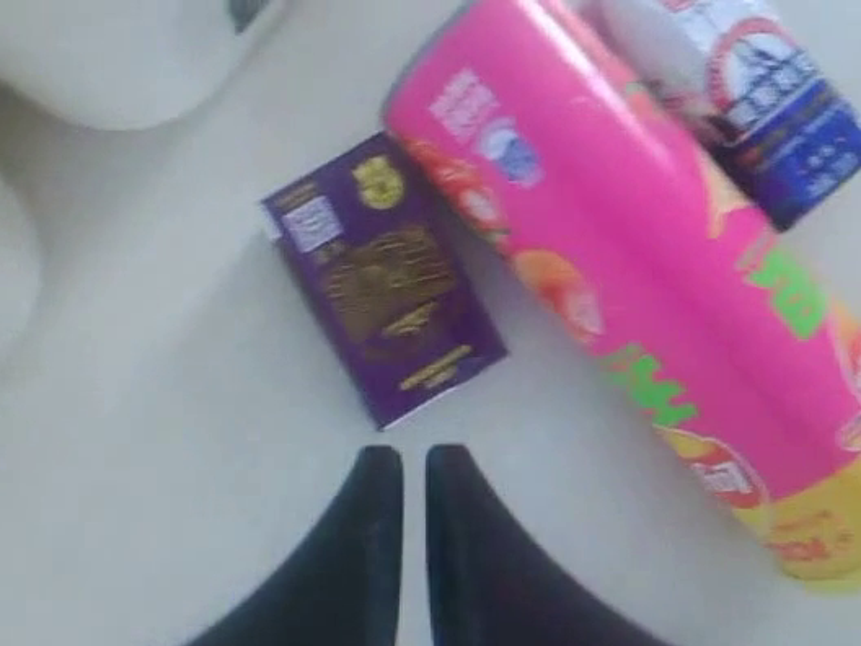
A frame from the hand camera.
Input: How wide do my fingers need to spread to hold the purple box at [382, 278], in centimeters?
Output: 4.9 centimeters
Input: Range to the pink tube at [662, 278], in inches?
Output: 9.2 inches
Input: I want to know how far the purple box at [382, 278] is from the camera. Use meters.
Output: 0.261 meters
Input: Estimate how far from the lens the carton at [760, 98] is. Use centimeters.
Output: 25.1 centimeters
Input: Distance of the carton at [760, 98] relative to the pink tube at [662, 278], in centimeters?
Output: 6.9 centimeters
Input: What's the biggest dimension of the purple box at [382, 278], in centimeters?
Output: 8.3 centimeters
